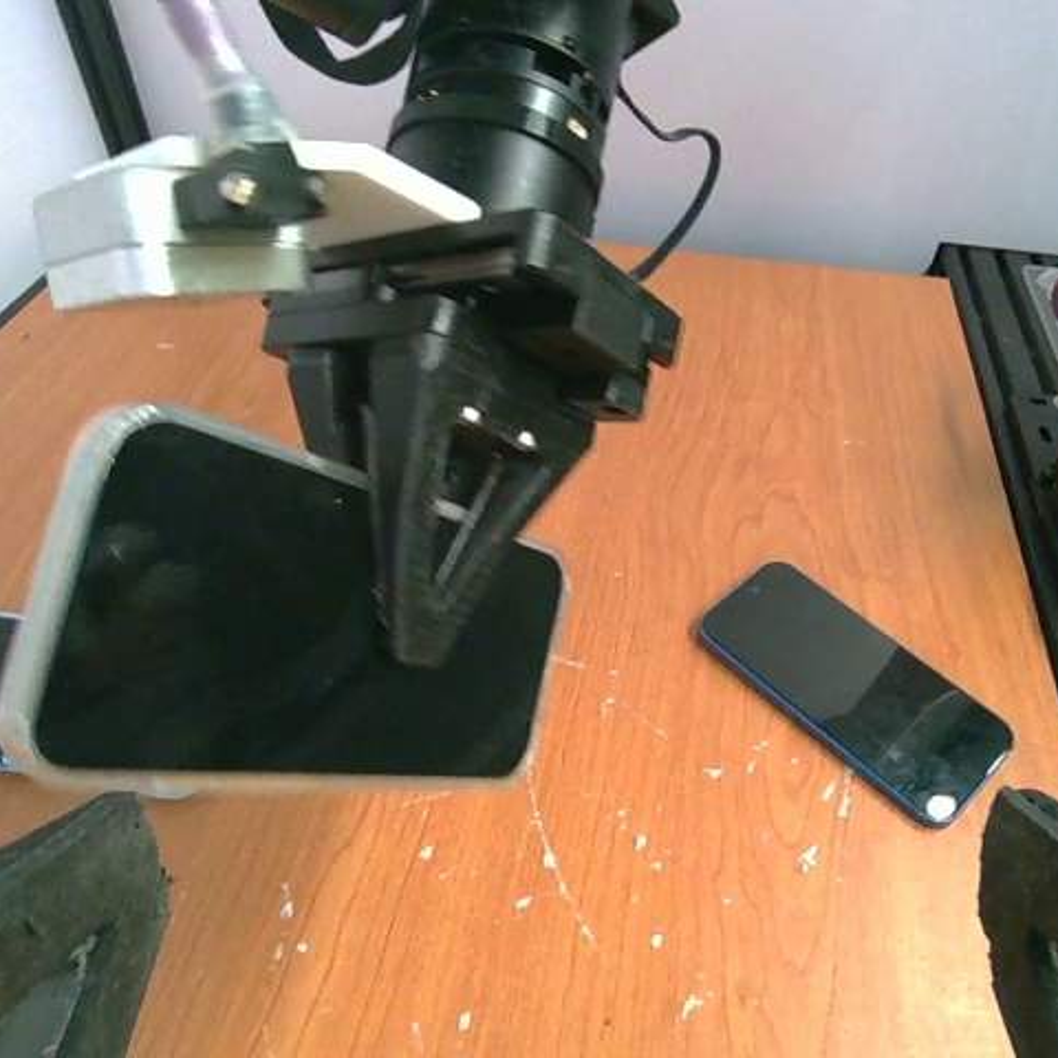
1. What would the phone at column 887, row 715 measure tip to tip, in cm? Roughly is fine.
15 cm
2. How far away does the phone at column 887, row 715 sit from the point where this was shot, in cm? Roughly is fine.
41 cm
